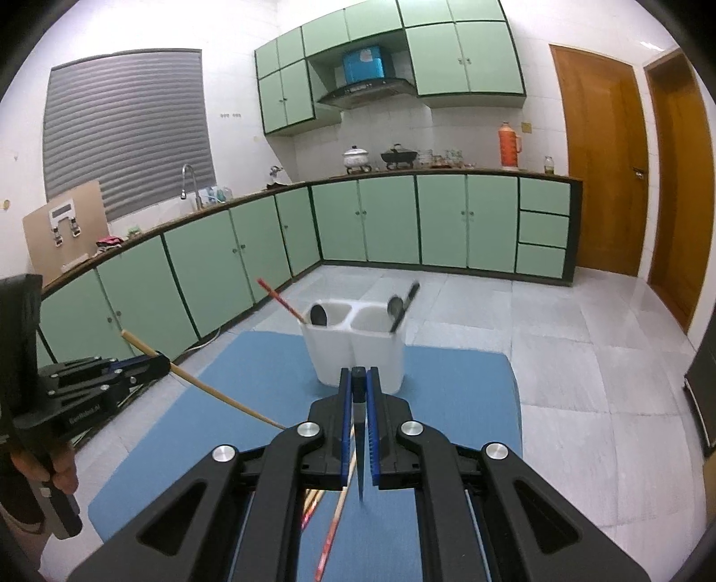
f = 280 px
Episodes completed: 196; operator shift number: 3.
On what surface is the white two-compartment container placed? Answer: The white container is on the blue surface.
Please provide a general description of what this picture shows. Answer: The picture shows a kitchen with green cabinets and a grey tiled floor, viewed from behind a black gripper over a blue surface that holds a white container and several sticks, with a second, hand-held gripper at the left.
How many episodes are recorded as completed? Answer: 196 episodes
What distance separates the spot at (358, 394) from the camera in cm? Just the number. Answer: 12
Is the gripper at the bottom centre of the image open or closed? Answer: Nearly or fully closed
